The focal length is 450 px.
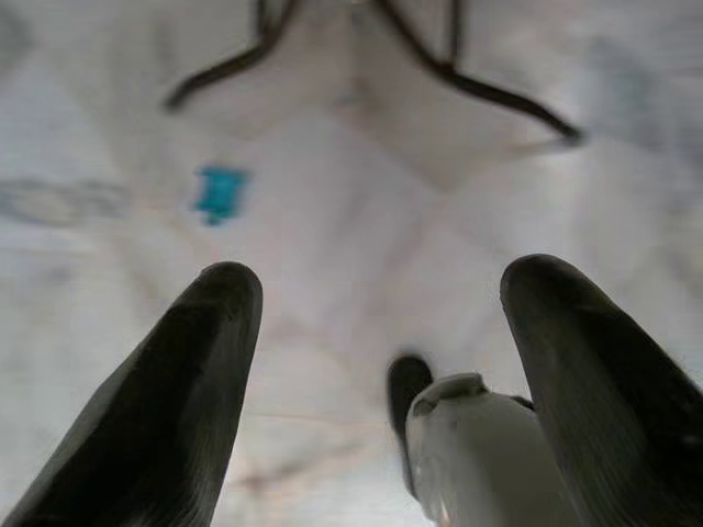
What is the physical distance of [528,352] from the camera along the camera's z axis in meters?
0.09

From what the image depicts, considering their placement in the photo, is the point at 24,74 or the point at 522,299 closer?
the point at 522,299

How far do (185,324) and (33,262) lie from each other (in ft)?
2.68

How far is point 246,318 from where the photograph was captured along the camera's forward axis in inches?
3.50

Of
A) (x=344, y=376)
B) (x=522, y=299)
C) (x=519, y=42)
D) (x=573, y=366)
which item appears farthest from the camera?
(x=519, y=42)

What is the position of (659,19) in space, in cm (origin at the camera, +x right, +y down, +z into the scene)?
(51.3, -41.5, 75.1)

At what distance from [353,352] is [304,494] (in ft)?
0.66

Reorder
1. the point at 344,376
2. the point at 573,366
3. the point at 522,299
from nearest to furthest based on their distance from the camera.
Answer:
the point at 573,366 → the point at 522,299 → the point at 344,376

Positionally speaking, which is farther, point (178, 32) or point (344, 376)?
point (178, 32)

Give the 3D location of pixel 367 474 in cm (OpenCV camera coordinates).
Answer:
(1.6, 28.3, 59.8)

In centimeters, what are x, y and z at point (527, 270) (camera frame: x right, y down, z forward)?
(3.7, 0.1, 9.6)

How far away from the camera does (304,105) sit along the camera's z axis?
0.72 metres

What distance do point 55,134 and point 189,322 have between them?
862 millimetres

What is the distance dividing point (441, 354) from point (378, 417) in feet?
0.40

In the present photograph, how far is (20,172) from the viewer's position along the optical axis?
745 millimetres

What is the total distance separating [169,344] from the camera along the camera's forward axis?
6.6 centimetres

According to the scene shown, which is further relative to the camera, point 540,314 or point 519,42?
point 519,42

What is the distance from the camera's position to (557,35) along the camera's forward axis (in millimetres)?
736

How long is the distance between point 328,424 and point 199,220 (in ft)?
1.17

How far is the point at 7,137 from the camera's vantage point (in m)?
0.76

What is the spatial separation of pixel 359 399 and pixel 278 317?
161 mm

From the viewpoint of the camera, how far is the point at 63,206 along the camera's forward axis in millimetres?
726

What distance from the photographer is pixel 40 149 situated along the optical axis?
74.7 centimetres
